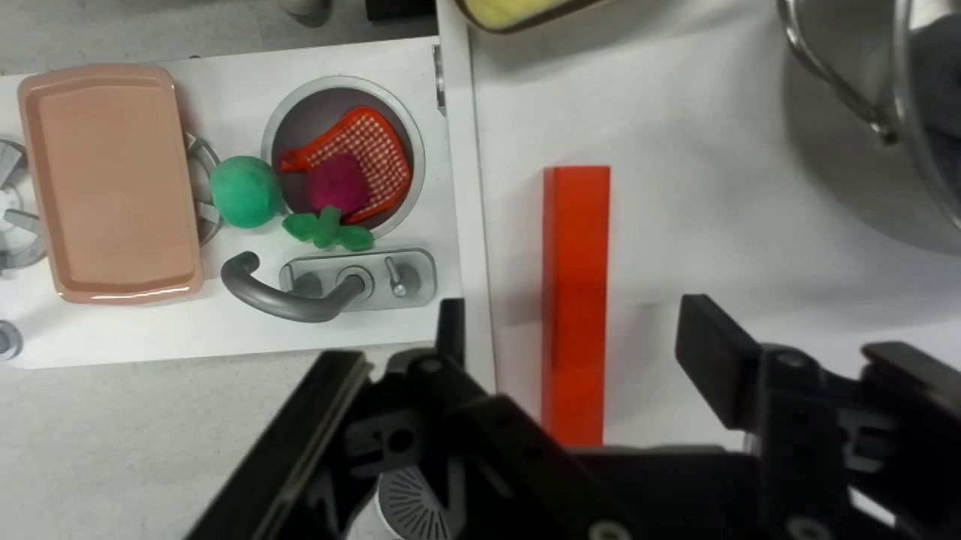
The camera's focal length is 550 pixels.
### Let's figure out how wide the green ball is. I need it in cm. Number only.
5.9

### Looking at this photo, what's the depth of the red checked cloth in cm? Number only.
57.5

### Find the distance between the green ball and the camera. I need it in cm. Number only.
49.7

